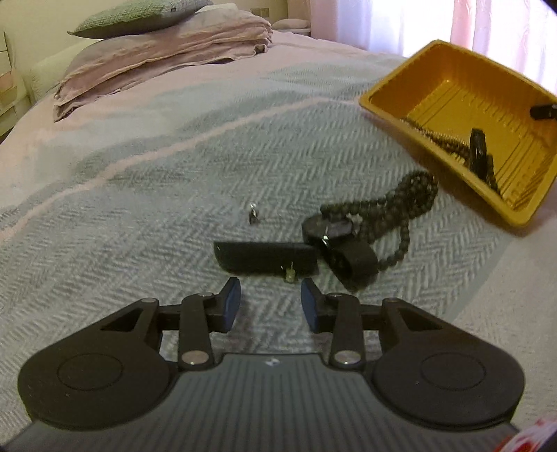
[request] From where this photo was taken, how far away is the point at x=167, y=261? (Unit: millimetres)
[reply] 177 mm.
[request] Work out how far the point at x=128, y=112 is from the camera's viewpoint. (Unit: millimetres)
[reply] 410 mm.
[request] delta depth the point at x=342, y=17 vs the point at x=456, y=194? (Unit: millimetres)
[reply] 1035 mm.
[request] How far do you reckon the point at x=53, y=229 is from the point at x=196, y=206? (Unit: millimetres)
[reply] 165 mm.
[request] Depth reading at the point at x=53, y=229? (Unit: millimetres)
[reply] 200 mm.
